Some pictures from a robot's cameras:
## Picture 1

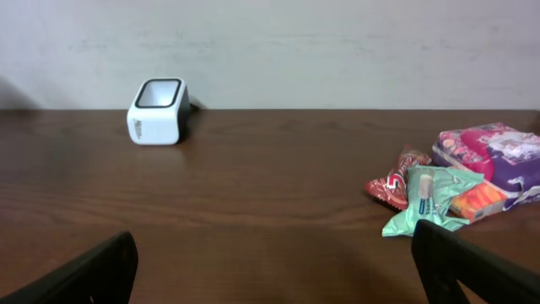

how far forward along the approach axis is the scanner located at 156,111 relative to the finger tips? about 14.6 inches
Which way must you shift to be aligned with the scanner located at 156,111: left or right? left
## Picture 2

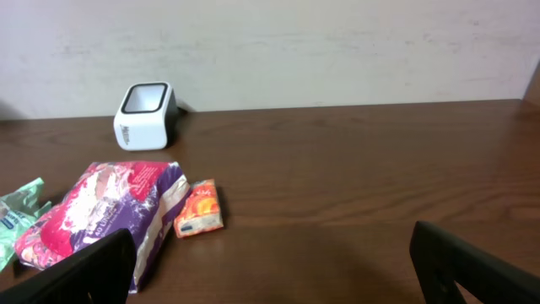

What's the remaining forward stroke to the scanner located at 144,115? about 14.3 inches
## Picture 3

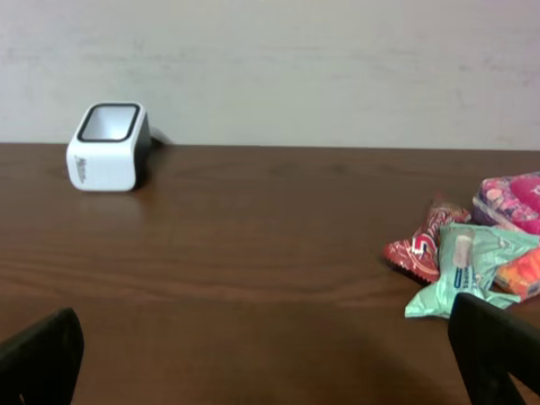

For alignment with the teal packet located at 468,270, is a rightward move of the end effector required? yes
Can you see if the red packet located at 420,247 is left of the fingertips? no
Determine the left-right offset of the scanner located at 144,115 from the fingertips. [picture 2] left 8.2 inches
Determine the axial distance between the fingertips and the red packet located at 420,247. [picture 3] about 8.1 inches
